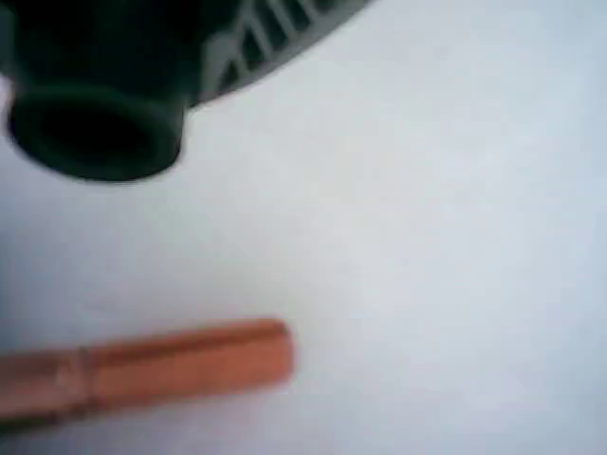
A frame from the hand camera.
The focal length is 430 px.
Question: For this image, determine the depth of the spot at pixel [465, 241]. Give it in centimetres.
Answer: Looks like 17.8 centimetres.

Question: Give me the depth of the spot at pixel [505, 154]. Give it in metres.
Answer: The depth is 0.165 metres.

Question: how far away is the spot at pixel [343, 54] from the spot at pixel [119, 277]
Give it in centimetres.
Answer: approx 13.3 centimetres

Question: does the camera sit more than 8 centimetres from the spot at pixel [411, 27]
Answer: Yep.

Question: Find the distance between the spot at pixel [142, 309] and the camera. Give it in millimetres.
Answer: It's about 196 millimetres away.

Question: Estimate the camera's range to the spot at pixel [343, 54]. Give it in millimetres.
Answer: I'd say 155 millimetres.

